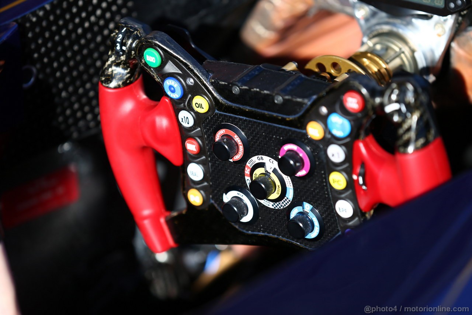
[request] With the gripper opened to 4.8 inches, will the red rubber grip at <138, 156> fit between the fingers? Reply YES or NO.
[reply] YES
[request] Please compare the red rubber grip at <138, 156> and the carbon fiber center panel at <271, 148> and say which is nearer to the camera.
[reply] the carbon fiber center panel
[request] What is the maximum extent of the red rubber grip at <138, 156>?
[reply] 5.0 inches
